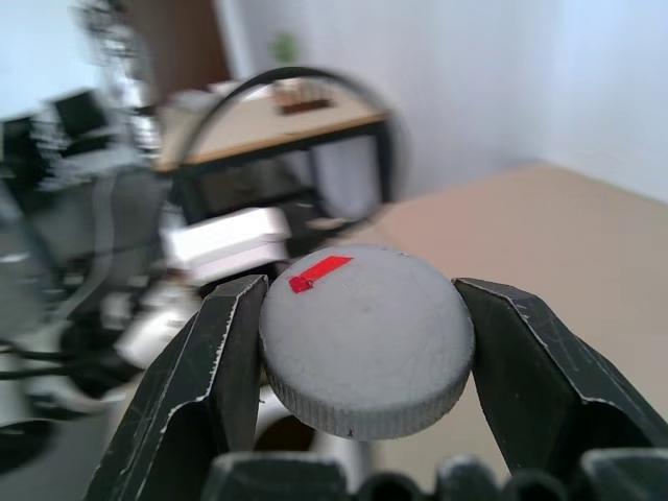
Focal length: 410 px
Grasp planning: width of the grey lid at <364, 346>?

The width of the grey lid at <364, 346> is 4.4 centimeters.

